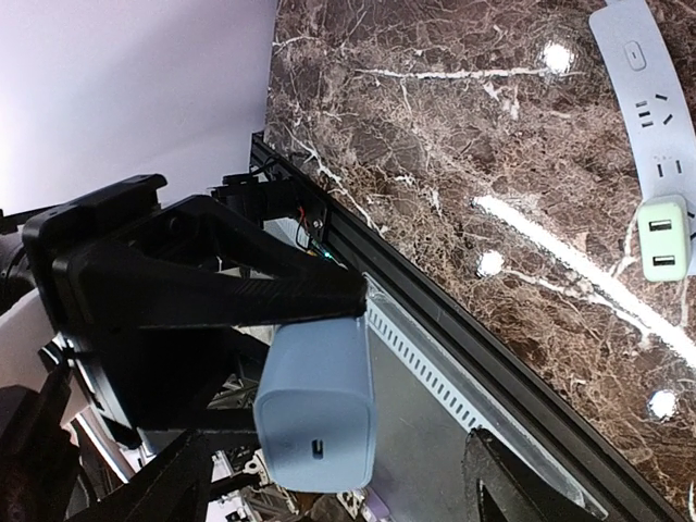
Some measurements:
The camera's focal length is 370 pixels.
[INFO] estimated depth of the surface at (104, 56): 48.3 cm
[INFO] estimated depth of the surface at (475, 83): 28.6 cm
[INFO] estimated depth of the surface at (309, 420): 7.8 cm
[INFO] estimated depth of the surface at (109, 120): 55.2 cm
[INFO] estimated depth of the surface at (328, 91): 47.2 cm
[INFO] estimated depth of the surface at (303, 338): 8.9 cm
